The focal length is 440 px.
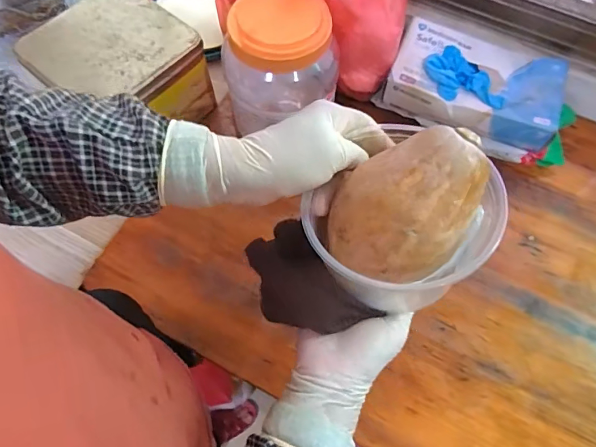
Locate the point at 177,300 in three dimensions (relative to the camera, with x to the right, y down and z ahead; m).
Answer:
(-0.145, 0.093, 0.538)

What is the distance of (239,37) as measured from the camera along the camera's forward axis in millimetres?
481

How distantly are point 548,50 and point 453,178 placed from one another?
0.504 m

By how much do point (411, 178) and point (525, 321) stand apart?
0.366m

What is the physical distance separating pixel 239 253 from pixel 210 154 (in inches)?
12.09

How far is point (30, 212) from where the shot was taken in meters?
0.282

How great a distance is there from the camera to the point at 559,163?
0.627 meters

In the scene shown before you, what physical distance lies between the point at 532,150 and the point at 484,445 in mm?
378

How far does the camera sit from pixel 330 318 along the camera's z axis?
0.324 metres

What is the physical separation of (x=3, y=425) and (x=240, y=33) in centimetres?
42.5

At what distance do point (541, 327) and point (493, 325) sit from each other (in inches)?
2.45

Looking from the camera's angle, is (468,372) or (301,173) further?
(468,372)

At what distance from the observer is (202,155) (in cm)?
27.9

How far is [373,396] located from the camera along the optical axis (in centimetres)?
49.5

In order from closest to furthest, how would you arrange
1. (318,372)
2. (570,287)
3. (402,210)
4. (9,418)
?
(9,418), (402,210), (318,372), (570,287)

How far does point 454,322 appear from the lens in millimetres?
529

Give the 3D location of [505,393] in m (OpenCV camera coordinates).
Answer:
(0.240, 0.197, 0.502)

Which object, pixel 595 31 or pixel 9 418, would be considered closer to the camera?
pixel 9 418

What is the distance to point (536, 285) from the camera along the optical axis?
1.814 ft

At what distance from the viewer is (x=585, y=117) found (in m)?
0.664

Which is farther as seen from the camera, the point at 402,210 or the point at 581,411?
the point at 581,411

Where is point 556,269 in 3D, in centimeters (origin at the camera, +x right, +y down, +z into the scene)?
(33.4, 6.0, 56.2)

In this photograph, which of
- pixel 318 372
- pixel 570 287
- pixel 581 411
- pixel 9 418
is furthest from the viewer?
pixel 570 287
